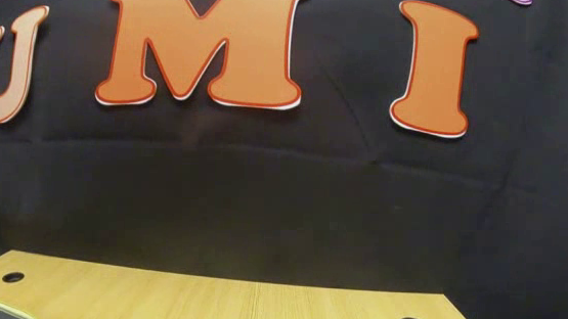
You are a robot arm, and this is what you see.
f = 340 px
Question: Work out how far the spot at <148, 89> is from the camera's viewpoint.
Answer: Somewhere near 21.4 in.

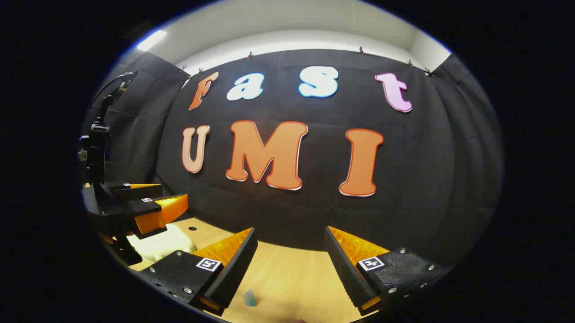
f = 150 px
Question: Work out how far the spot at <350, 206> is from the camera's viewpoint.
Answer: Somewhere near 20.7 in.

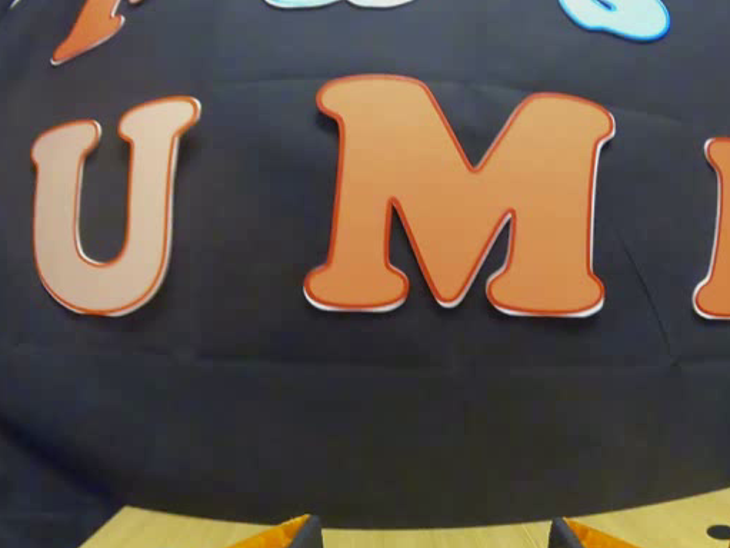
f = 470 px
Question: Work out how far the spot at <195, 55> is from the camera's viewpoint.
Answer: Somewhere near 21.2 in.

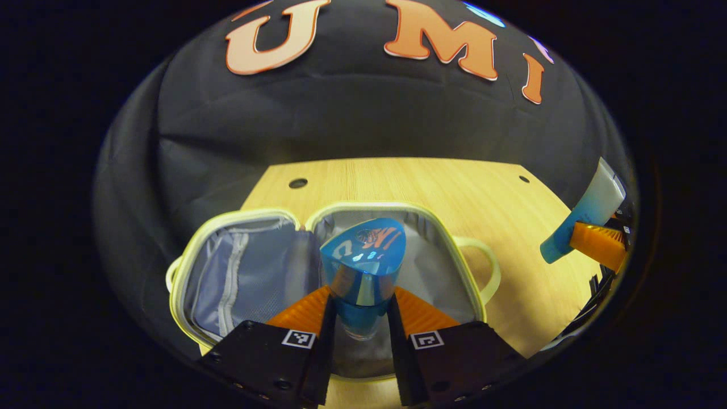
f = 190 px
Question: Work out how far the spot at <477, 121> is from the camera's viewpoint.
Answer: Somewhere near 18.5 in.

